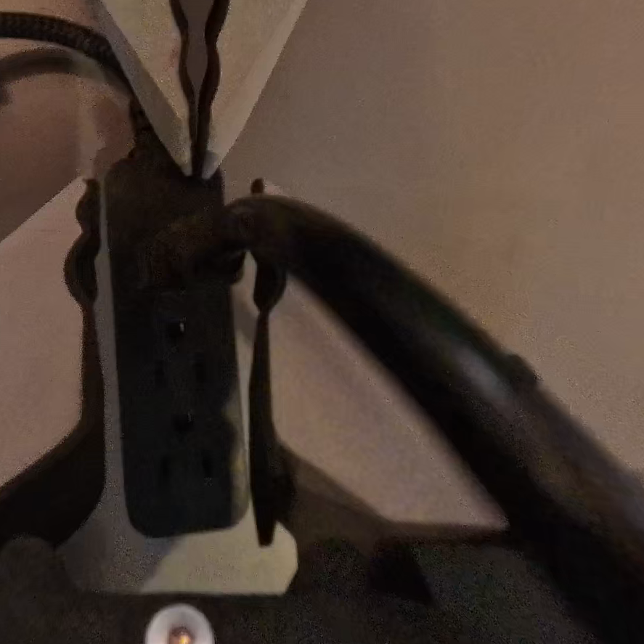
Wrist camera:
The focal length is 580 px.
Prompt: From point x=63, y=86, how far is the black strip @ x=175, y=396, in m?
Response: about 0.118 m

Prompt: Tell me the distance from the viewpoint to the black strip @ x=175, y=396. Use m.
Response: about 0.181 m

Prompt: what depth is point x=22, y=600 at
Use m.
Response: about 0.051 m

